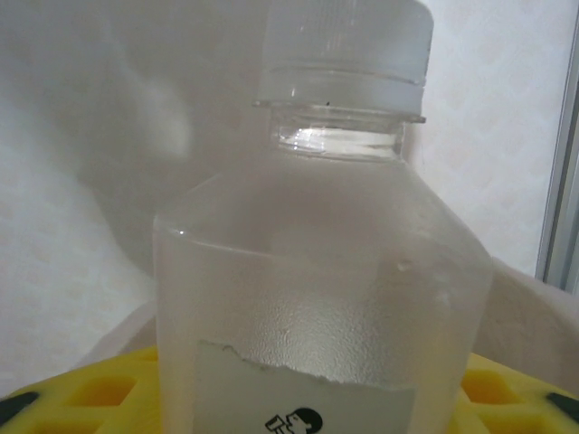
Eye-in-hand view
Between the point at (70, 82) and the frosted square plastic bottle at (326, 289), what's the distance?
About 375mm
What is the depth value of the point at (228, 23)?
About 311mm
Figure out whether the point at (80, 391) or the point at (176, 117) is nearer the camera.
The point at (80, 391)
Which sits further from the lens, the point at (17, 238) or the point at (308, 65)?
The point at (17, 238)
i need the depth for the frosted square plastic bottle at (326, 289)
About 58mm
